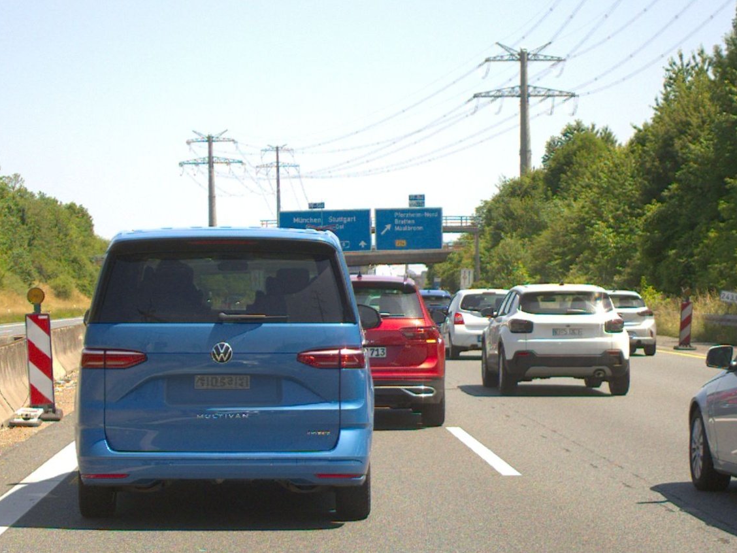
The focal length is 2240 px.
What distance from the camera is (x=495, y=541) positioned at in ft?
43.6

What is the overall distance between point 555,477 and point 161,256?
504cm

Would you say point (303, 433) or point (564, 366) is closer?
point (303, 433)

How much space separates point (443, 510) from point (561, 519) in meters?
1.20

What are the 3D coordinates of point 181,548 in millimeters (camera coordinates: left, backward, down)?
(1078, -12849, 1557)

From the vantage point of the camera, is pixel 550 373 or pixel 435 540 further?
pixel 550 373

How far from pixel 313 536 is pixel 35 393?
1360cm

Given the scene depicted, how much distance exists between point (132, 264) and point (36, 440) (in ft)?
25.8

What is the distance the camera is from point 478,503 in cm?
1565

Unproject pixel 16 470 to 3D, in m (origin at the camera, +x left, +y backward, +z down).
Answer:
(2.87, -18.17, 1.58)

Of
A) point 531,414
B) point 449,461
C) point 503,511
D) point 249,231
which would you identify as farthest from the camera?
point 531,414

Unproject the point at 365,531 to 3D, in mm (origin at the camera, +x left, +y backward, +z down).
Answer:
(19, -13918, 1574)

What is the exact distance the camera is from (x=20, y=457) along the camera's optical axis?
19.6 meters

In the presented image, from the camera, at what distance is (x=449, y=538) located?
13.3 meters

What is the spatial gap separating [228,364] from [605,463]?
627 cm

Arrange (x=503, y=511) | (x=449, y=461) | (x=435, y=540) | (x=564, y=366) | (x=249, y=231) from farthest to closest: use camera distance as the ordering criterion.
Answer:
(x=564, y=366) > (x=449, y=461) > (x=503, y=511) > (x=249, y=231) > (x=435, y=540)

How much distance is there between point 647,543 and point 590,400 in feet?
52.6

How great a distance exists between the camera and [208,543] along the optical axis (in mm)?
13097

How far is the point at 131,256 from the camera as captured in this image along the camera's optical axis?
13903 mm

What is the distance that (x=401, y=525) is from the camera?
557 inches

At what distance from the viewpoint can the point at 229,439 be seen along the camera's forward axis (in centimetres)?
1358

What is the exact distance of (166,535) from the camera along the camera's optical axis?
13567mm
